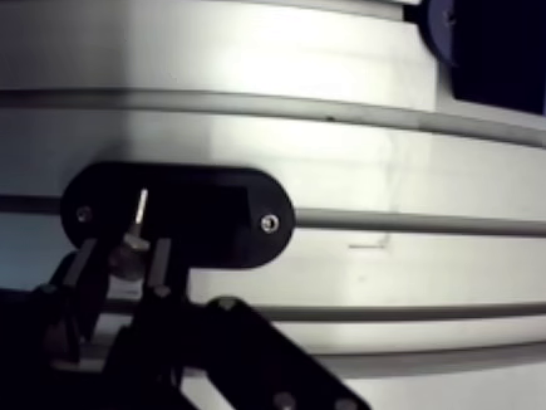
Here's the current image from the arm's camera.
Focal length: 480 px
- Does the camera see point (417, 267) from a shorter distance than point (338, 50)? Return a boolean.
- False
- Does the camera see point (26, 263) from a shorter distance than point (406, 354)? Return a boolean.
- True
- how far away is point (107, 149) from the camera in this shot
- Around 8.0 inches
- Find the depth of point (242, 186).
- Around 8.2 inches
